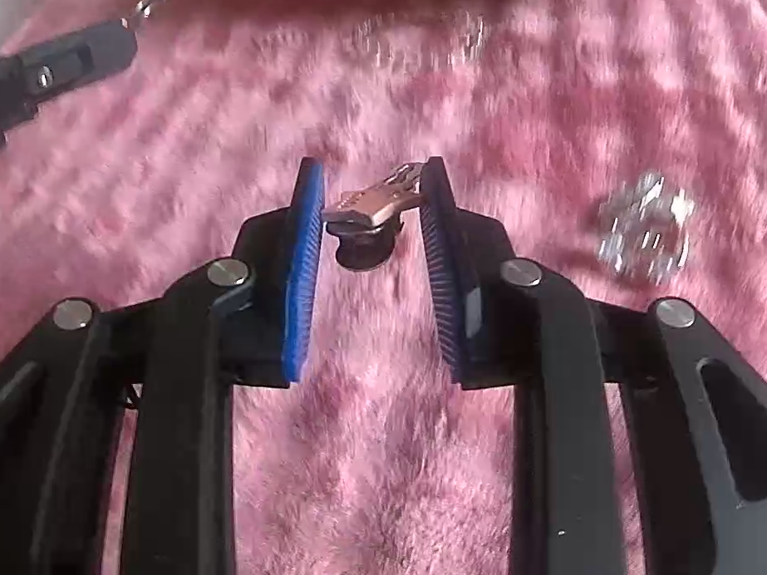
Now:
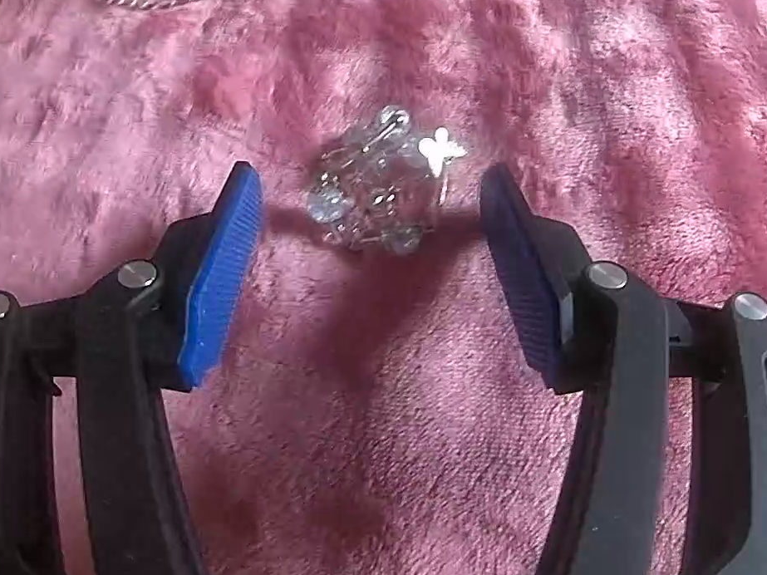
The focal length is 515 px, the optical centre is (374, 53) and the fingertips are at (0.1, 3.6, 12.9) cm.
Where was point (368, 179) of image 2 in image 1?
[633, 228]
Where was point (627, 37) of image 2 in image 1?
out of view
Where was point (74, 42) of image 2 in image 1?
[337, 93]
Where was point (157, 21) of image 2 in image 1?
[426, 83]
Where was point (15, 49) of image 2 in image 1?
[260, 90]
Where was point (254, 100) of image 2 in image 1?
[536, 161]
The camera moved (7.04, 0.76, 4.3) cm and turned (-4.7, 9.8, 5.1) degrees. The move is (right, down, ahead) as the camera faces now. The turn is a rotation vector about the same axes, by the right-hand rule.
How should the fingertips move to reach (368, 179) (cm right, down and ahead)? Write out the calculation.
In image 1: (633, 228)
Lens distortion: too large to triangulate
Depth by eye ≈ 13.3 cm
Right of the camera = (x - centre x) · depth / focal length = (368 - 374) · 13.3 / 515 = -0.2 cm
Down from the camera = (y - centre y) · depth / focal length = (179 - 53) · 13.3 / 515 = 3.3 cm
Offset = (right, down, depth) - fingertips = (-0.2, 3.3, 13.3) - (0.1, 3.6, 12.9) = (-0.3, -0.3, 0.4) cm
Between the fingers? yes
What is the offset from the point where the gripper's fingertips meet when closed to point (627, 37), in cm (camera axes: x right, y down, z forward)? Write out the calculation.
In image 1: out of view, so can't triangulate
Depth by eye ≈ 15.4 cm
Right of the camera ≈ 8.3 cm
Down from the camera ≈ -0.5 cm
Offset = (right, down, depth) - fingertips = (8.3, -0.5, 15.4) - (0.1, 3.6, 12.9) = (8.2, -4.1, 2.5) cm
Between the fingers? no
